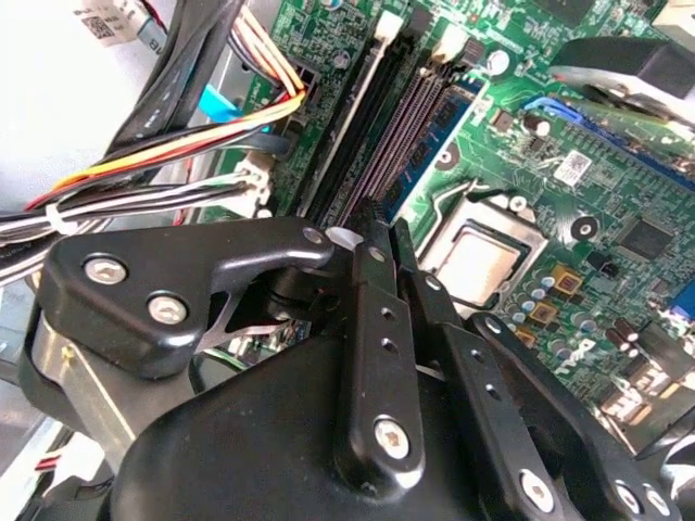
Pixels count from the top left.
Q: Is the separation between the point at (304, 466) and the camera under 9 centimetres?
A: yes
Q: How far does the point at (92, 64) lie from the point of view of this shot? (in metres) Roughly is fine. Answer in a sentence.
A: The depth of the point at (92, 64) is 0.17 metres.
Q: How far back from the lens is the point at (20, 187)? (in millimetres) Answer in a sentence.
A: Looking through the camera, the point at (20, 187) is about 188 millimetres away.
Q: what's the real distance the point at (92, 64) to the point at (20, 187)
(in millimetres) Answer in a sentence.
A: Between the point at (92, 64) and the point at (20, 187), the distance is 66 millimetres.
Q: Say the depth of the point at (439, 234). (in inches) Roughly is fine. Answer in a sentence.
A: The point at (439, 234) lies at roughly 7 inches from the camera.
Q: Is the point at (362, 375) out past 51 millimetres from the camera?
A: yes
